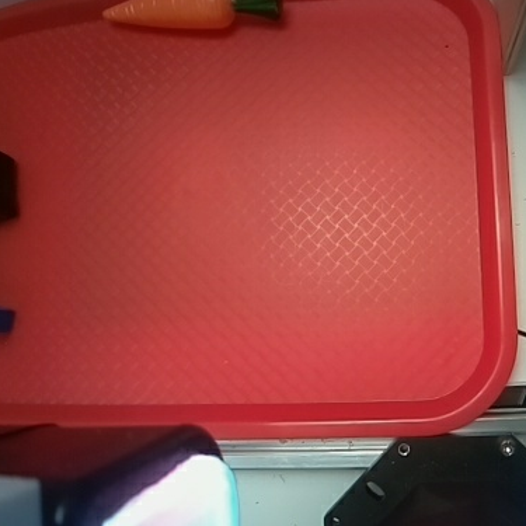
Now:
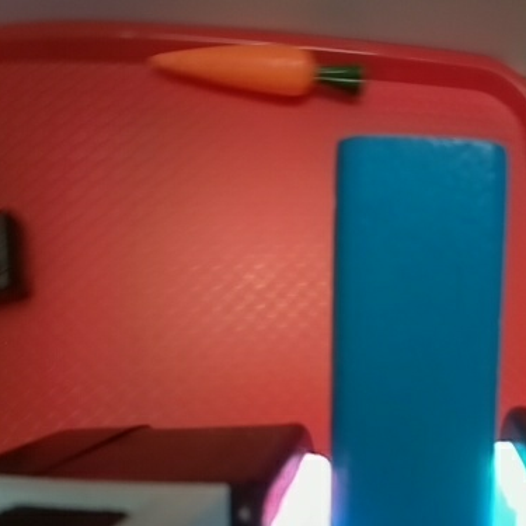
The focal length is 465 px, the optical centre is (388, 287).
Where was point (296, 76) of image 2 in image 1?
[215, 9]
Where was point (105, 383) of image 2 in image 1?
[67, 289]
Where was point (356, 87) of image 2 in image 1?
[278, 12]
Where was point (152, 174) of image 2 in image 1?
[105, 114]
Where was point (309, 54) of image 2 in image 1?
out of view
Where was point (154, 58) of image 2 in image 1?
[104, 13]
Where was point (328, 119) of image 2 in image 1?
[255, 46]
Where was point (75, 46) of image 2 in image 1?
[50, 13]
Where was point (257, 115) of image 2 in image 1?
[191, 51]
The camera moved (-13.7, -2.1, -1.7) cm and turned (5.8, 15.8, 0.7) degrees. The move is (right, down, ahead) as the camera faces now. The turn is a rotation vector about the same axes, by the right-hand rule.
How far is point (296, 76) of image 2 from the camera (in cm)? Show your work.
Same point in image 1: (215, 9)
Lens distortion: too large to triangulate
Estimated depth: about 29.1 cm
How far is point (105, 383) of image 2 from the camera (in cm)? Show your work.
Same point in image 1: (67, 289)
Lens distortion: too large to triangulate
Estimated depth: about 25.0 cm
